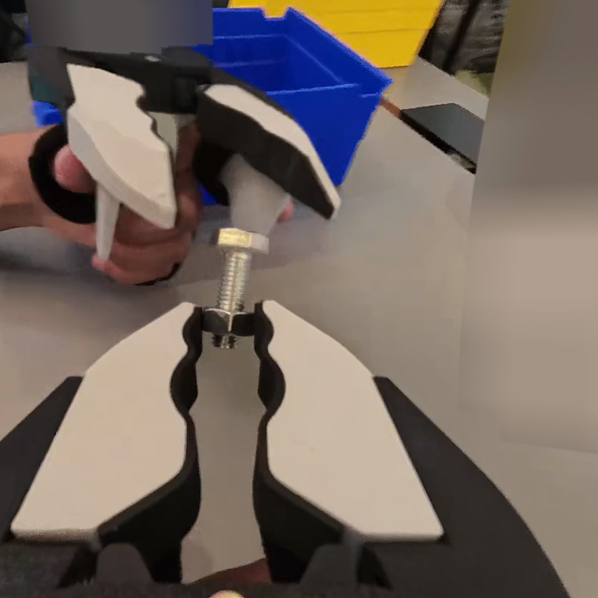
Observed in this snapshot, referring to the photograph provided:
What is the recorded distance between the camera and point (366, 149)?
1.702 feet

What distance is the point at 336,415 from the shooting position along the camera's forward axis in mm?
84

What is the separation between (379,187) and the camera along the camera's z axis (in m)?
0.464

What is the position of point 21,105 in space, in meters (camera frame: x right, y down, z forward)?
(-0.337, -0.233, 0.470)

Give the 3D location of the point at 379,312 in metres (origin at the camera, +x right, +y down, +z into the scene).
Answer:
(0.061, 0.014, 0.334)

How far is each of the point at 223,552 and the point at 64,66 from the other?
0.228 metres

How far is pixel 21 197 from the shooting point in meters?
0.252

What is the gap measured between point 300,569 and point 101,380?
6.49 inches

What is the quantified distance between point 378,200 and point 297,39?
0.694 ft

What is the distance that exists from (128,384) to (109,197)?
79 mm

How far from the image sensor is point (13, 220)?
0.265m

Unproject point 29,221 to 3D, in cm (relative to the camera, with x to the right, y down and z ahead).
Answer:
(-19.1, -5.4, 26.7)

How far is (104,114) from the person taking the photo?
13.0cm

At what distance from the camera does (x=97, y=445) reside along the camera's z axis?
0.069m

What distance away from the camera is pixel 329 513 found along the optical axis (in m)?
0.064

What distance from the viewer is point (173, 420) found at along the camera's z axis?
77 mm
